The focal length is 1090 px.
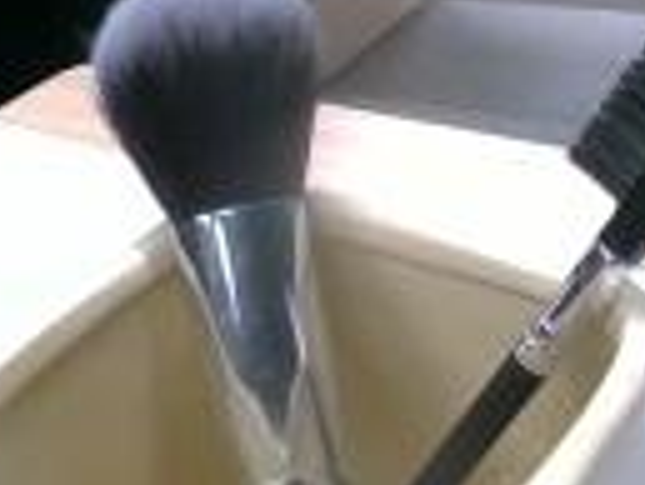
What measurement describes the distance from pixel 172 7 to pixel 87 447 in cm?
6.9

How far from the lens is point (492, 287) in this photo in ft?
0.521

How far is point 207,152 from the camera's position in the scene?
15.5 centimetres

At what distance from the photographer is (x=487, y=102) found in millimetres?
1537

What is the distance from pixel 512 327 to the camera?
160 mm

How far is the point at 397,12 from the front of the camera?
1701 millimetres

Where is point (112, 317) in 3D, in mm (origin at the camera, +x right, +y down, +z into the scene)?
(-32, 11, 164)

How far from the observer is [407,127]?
17.93 inches

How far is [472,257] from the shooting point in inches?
6.25

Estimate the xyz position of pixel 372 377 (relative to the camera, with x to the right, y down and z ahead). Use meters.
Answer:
(0.008, 0.023, 0.185)

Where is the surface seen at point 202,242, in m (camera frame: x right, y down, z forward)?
(-0.018, 0.000, 0.158)

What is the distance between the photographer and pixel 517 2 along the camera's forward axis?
1.541 m

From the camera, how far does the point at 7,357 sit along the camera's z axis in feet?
0.492
